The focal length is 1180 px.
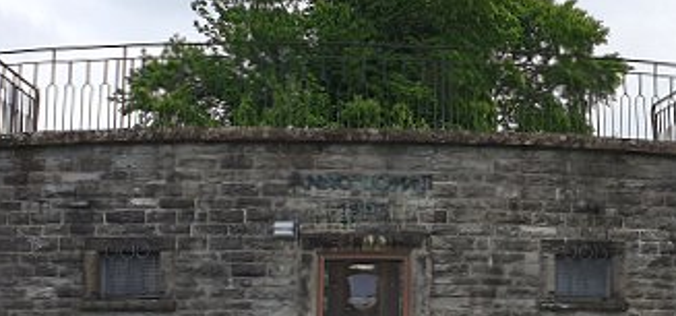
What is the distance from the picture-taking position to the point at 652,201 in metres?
13.0

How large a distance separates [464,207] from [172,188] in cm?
309

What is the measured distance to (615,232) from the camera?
12.8 metres

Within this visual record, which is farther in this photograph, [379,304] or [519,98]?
[519,98]

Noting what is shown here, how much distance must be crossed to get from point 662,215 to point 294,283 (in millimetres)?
4160

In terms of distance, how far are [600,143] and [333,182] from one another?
2.96 m

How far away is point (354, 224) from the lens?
12.5 metres

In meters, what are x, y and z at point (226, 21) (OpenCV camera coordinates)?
(-2.30, -2.83, 24.86)

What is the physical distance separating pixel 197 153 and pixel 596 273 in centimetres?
450

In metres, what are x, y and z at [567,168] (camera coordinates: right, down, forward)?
(2.50, 0.11, 12.77)

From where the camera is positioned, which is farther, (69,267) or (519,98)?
(519,98)

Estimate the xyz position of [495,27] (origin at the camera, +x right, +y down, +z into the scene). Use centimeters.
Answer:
(321, -267, 2403)

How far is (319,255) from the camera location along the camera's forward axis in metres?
12.4

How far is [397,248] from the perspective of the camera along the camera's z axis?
40.6ft

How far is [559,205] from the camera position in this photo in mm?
12686

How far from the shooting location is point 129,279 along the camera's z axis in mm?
12780

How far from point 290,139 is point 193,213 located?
1.29 m

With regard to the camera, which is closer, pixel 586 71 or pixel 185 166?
pixel 185 166

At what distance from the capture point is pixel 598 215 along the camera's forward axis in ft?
41.9

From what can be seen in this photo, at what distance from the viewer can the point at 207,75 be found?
65.7ft

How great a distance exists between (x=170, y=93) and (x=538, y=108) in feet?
22.6
